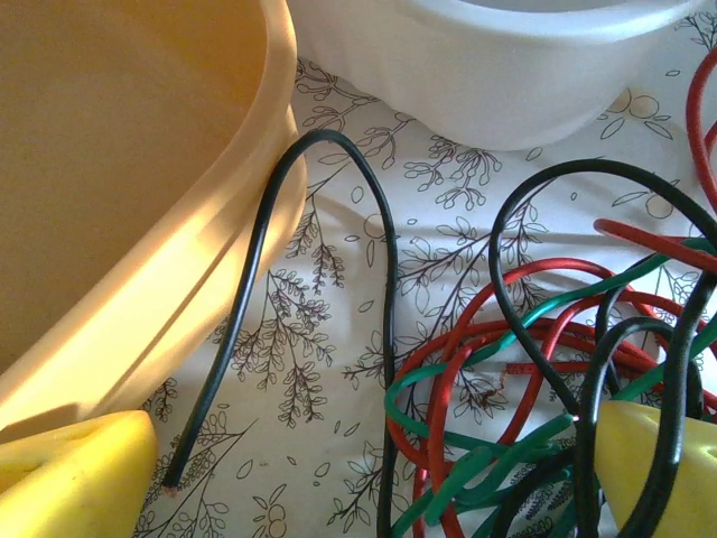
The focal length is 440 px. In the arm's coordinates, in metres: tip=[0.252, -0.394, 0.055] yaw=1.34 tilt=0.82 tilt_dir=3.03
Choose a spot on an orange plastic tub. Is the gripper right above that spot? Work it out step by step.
Orange plastic tub: pixel (148, 120)
Spot straight below the gripper: (384, 430)
Gap right in the picture ≈ -0.089 m
Gap up in the picture ≈ 0.116 m
Picture right, in the arm's axes = (cos(yaw), sin(yaw)) = (cos(1.34), sin(1.34)) = (0.229, 0.973)
Picture up, in the arm's axes = (-sin(yaw), cos(yaw)) = (-0.973, 0.229)
Move = gap right * picture right + gap up * picture up = -0.089 * (0.229, 0.973) + 0.116 * (-0.973, 0.229) = (-0.133, -0.060) m
Goal = tip + move = (0.252, -0.394) + (-0.133, -0.060) = (0.119, -0.454) m
Distance to move = sqrt((-0.133)^2 + (-0.060)^2) = 0.146 m
Lined up (within 0.02 m)? 0.146 >= 0.02, so no
